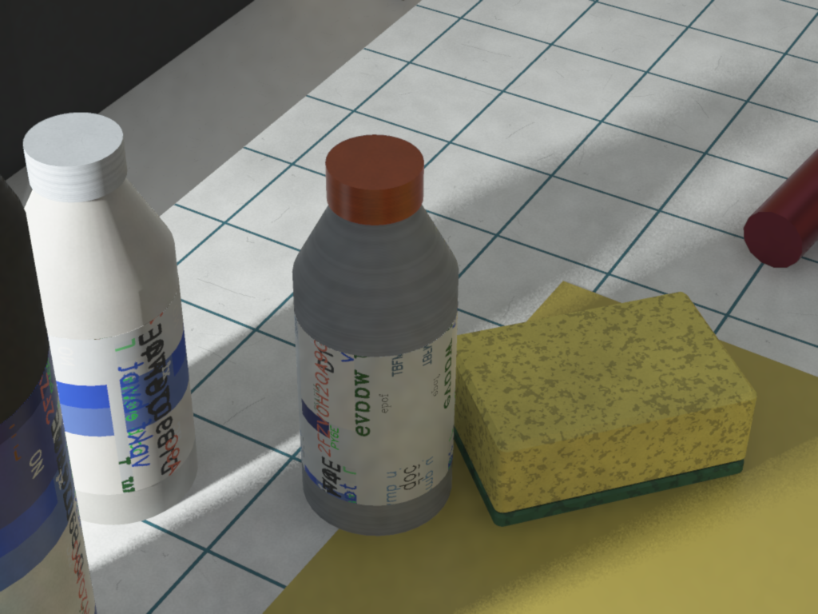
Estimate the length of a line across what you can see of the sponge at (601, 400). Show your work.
Physical size ≈ 7.0 cm
Edges: (581, 311), (624, 499)
Apparent size = sqrt((624 - 581)^2 + (499 - 311)^2) = 193 px
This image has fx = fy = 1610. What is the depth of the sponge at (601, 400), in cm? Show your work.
Distance from the camera = focal length * physical size / apparent size = 1610 * 7.0 / 193 = 58.4 cm
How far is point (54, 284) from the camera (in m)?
0.495
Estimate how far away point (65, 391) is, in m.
0.520
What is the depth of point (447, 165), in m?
0.731
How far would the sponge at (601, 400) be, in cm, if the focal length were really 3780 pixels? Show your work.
Distance from the camera = focal length * physical size / apparent size = 3780 * 7.0 / 193 = 137.1 cm
